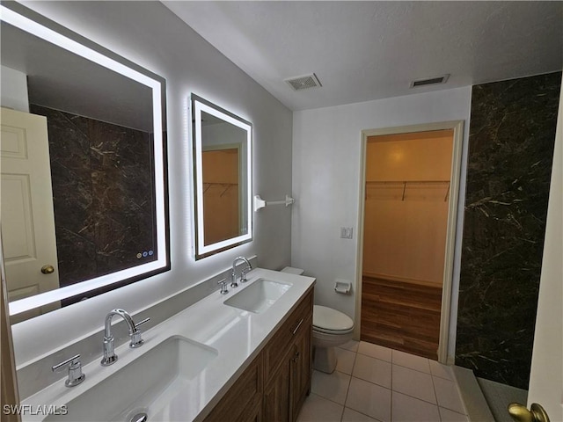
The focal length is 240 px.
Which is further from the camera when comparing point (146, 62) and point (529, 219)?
point (529, 219)

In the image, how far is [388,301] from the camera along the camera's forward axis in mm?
3236

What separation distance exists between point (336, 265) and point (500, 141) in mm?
1716

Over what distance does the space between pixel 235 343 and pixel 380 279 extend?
3.53 meters

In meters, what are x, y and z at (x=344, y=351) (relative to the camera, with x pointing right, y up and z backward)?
(0.61, -1.37, -2.30)

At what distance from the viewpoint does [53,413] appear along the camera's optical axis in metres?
0.68

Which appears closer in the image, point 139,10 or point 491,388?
point 139,10

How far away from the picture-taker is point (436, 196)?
11.8 ft

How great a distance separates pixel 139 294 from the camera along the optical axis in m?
1.06

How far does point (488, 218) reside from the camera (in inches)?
75.1

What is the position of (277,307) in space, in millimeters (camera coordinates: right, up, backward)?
(-22, -538, -1320)

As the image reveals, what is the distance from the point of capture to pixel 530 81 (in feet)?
5.68

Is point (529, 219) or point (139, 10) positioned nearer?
point (139, 10)

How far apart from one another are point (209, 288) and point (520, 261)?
2.33m

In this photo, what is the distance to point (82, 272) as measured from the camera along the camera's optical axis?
879 millimetres

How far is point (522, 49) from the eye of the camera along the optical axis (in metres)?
1.43

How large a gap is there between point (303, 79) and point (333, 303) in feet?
7.12

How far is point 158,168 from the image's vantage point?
114 centimetres

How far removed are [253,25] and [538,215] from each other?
2361 millimetres

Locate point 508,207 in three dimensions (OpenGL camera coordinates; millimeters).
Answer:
(1766, 24, -1843)

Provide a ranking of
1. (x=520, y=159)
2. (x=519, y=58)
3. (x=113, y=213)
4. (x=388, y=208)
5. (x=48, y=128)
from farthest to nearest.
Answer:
(x=388, y=208) → (x=520, y=159) → (x=519, y=58) → (x=113, y=213) → (x=48, y=128)

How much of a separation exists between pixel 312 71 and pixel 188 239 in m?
1.44

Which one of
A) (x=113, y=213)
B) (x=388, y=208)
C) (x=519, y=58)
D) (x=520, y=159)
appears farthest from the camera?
(x=388, y=208)
